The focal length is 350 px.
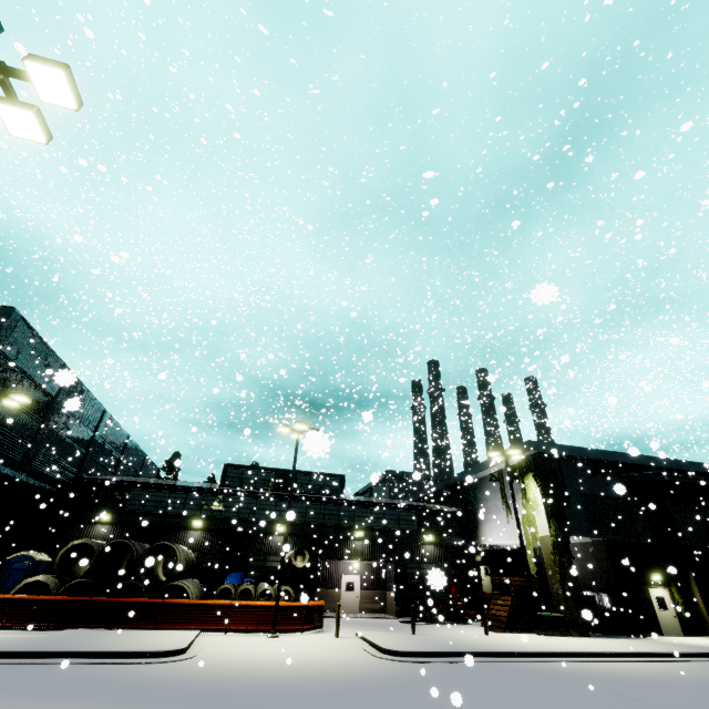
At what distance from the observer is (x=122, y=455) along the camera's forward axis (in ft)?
129

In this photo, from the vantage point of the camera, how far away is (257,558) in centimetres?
2566

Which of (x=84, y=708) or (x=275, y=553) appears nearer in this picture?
(x=84, y=708)

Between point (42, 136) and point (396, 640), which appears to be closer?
point (42, 136)

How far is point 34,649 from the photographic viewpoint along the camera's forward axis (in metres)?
11.2

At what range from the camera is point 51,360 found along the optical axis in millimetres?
25172

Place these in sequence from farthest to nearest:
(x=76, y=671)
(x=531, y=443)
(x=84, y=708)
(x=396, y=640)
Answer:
(x=531, y=443) → (x=396, y=640) → (x=76, y=671) → (x=84, y=708)

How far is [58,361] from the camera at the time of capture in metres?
25.9

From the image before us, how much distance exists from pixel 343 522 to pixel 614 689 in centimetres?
1984

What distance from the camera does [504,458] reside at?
24.0m

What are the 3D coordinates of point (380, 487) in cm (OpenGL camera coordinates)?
(414, -2122, -5634)

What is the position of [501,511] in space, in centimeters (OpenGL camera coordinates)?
(1127, -1204, -2722)

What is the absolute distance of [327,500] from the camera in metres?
28.7

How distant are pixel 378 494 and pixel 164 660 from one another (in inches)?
1892

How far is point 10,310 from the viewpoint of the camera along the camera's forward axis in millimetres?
20578

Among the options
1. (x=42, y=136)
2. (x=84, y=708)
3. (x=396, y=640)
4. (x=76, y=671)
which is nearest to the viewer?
(x=42, y=136)

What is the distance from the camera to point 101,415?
110 ft

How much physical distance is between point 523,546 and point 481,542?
28.7 ft

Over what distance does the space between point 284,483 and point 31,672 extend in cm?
2179

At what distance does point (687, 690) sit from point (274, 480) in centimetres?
2679

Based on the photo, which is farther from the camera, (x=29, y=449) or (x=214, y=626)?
(x=29, y=449)

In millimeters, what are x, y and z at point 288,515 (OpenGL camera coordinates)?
(-959, -2344, -5156)

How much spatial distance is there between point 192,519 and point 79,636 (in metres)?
12.2
